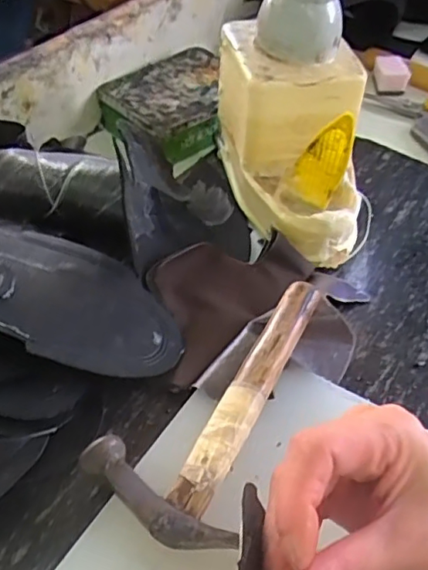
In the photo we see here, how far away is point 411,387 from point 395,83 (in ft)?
1.51

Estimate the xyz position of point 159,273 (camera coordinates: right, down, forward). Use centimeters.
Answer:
(-4.2, -0.6, 45.5)

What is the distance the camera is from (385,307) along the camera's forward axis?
18.37 inches

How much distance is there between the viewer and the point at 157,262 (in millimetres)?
459

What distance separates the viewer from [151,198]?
494 millimetres

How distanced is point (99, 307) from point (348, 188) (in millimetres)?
235

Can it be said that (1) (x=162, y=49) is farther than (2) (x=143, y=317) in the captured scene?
Yes

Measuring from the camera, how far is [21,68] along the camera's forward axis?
0.55 metres

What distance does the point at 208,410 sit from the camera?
36.8 cm

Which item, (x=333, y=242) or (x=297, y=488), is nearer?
(x=297, y=488)

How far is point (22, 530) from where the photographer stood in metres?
0.33

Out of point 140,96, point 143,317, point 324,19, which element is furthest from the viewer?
point 140,96

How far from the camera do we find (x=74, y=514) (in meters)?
0.34

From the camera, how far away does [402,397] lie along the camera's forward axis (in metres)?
0.41

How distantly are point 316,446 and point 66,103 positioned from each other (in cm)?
51.5

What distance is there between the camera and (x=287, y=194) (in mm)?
495

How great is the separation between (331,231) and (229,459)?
0.736 ft

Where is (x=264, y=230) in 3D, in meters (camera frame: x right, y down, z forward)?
(0.046, -0.045, 0.508)

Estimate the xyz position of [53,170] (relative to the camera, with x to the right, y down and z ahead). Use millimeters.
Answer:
(-132, -92, 495)

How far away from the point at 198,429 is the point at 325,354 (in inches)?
4.79

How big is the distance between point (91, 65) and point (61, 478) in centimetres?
42.7

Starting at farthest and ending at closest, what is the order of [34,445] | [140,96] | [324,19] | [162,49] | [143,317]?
[162,49]
[140,96]
[324,19]
[143,317]
[34,445]

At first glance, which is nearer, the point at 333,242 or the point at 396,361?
the point at 396,361
